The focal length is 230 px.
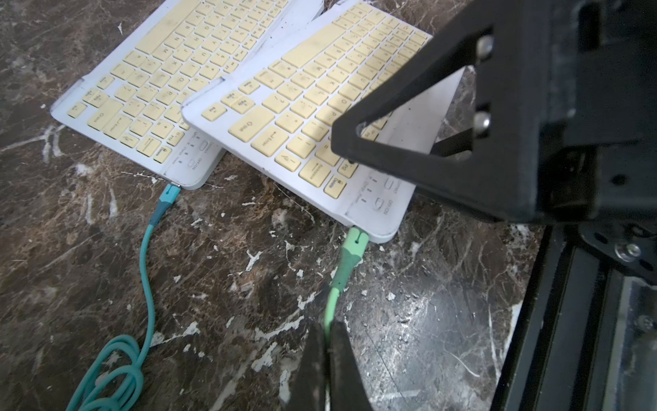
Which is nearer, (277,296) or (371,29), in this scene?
(277,296)

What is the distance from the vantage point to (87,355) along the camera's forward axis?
14.7 cm

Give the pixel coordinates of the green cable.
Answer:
(344, 274)

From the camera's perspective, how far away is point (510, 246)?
18.7 centimetres

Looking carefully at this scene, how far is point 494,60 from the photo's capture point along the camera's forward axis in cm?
6.5

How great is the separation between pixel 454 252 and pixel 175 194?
22.5 centimetres

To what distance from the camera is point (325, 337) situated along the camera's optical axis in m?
0.086

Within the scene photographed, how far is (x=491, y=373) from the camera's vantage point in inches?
6.21

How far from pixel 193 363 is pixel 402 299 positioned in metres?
0.147

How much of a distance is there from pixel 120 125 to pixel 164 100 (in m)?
0.040

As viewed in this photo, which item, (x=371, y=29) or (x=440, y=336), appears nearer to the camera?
(x=440, y=336)

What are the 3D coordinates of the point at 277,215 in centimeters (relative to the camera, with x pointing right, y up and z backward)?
(-3.8, -0.7, -18.3)

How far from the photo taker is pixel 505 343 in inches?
6.47

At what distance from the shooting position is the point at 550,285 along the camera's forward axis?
0.177m

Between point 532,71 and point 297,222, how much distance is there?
0.497 feet

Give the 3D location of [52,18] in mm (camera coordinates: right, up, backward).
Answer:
(-280, 179, -235)

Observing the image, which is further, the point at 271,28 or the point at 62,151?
the point at 271,28

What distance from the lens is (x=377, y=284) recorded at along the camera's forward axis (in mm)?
172
